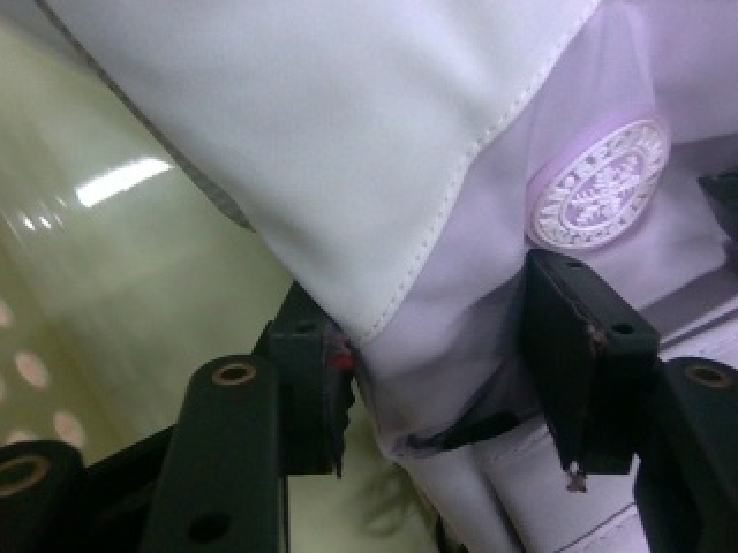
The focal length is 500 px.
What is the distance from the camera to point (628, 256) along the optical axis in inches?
3.76

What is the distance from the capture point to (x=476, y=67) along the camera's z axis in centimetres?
6.4

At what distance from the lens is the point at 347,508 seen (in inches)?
5.28

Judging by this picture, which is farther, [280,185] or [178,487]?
[280,185]

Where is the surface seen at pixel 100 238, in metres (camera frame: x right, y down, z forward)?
(-0.068, -0.010, 0.130)

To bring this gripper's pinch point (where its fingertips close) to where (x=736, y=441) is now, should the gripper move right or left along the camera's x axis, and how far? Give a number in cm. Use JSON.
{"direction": "right", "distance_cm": 2.2}

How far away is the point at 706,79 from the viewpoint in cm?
8.6

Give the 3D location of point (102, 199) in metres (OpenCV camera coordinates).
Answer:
(-0.068, -0.020, 0.131)

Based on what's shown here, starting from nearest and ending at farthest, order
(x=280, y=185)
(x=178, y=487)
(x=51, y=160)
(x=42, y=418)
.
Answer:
(x=178, y=487)
(x=280, y=185)
(x=42, y=418)
(x=51, y=160)

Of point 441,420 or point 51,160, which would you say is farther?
point 51,160

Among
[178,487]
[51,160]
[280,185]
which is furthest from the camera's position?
[51,160]

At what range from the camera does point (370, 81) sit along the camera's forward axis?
6.3cm

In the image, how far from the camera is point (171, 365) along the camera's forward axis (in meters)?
0.130

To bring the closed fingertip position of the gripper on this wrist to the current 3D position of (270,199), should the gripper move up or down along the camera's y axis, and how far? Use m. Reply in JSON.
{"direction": "up", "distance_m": 0.019}

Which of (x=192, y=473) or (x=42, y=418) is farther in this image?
(x=42, y=418)

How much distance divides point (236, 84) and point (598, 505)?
0.286 ft

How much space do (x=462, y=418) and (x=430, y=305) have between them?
0.085ft

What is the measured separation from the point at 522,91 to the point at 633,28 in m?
0.031

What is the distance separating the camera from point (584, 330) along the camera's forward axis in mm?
65

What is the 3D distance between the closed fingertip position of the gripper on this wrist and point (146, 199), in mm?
80

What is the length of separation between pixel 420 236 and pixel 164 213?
0.283ft

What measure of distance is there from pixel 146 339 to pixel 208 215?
0.117 feet

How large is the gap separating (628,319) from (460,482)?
4.3 centimetres

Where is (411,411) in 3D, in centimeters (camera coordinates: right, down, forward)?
(0.8, 2.4, 8.9)

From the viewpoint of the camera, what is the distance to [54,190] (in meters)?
0.129

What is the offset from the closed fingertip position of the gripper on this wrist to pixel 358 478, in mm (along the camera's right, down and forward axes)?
(-18, 47, 22)

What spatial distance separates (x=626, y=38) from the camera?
78 millimetres
